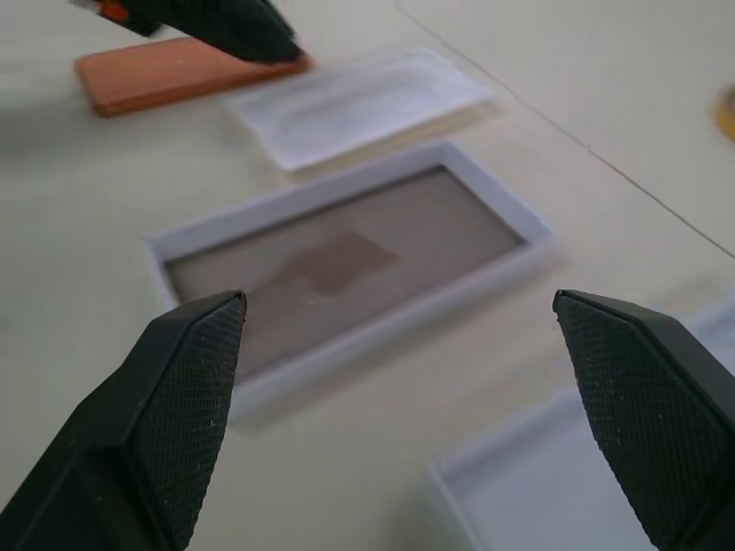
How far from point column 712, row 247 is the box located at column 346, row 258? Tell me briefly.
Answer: Roughly 0.205 m.
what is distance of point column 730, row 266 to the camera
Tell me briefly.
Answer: About 0.241 m from the camera.
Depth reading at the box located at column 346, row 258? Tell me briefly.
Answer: Somewhere near 0.237 m.
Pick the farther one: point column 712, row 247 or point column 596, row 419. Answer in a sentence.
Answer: It's point column 712, row 247.
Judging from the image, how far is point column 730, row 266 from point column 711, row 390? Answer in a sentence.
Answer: It's about 0.237 m.
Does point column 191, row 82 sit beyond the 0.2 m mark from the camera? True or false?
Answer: true
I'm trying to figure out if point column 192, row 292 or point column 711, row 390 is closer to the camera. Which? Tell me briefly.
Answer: Should be point column 711, row 390.
